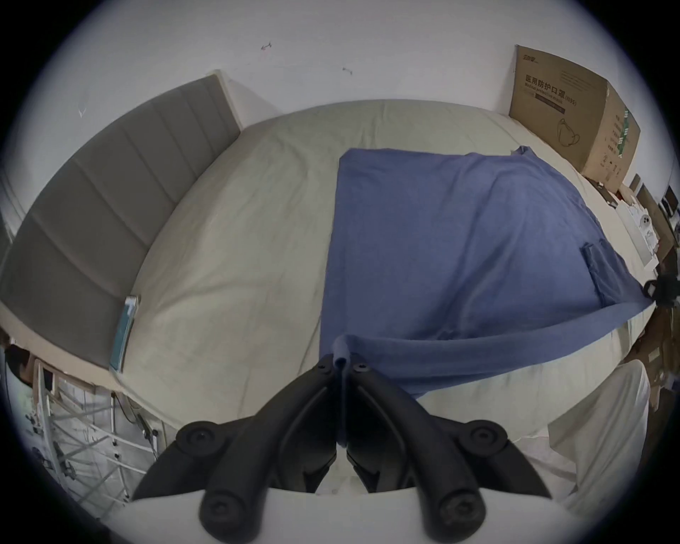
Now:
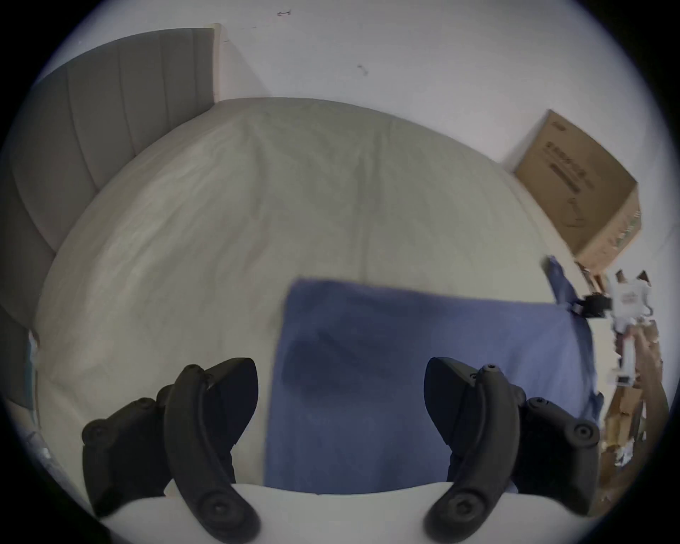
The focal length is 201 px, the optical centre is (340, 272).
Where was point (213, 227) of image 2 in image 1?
[284, 189]
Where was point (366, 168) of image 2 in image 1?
[366, 141]
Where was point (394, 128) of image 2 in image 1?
[385, 109]
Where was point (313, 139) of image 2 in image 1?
[327, 134]
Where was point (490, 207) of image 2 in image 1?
[470, 141]
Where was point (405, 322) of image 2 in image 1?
[399, 201]
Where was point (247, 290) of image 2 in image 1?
[312, 205]
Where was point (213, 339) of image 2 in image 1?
[297, 227]
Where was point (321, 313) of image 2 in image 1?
[351, 204]
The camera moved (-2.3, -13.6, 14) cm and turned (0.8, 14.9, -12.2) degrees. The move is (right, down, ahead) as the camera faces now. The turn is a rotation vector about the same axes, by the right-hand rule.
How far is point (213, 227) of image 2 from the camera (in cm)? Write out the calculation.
Same point in image 1: (284, 189)
Lens distortion: too large to triangulate
Estimated depth ≈ 18.6 cm
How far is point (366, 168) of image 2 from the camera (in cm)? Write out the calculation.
Same point in image 1: (366, 141)
Lens distortion: too large to triangulate
Estimated depth ≈ 30.3 cm
